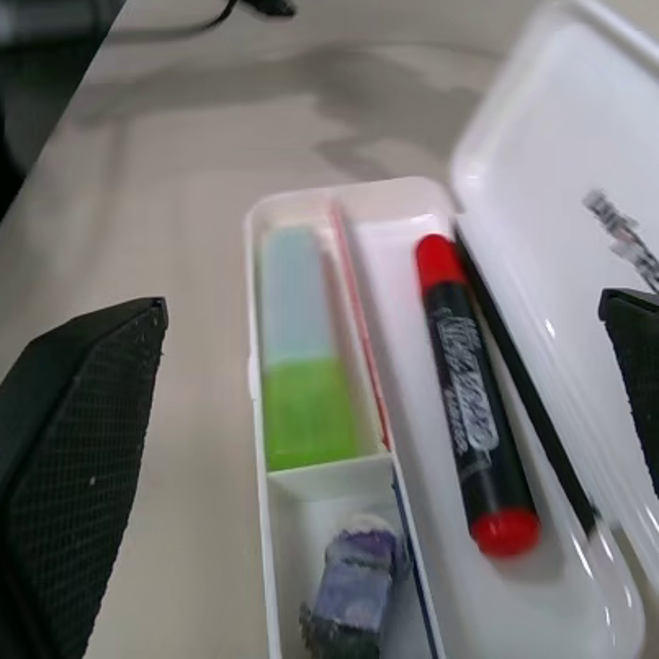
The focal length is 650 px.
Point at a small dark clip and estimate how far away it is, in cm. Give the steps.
Location: (354, 586)
Edges: (320, 586), (391, 603)
Apparent span = √((391 - 320)² + (603 - 586)²) = 73 px
Real span ≈ 1.5 cm
Distance = focal length × real span / apparent span = 650 × 1.5 / 73 = 13.4 cm
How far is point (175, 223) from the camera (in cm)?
27.1
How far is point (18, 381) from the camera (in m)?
0.068
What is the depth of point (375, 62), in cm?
39.2
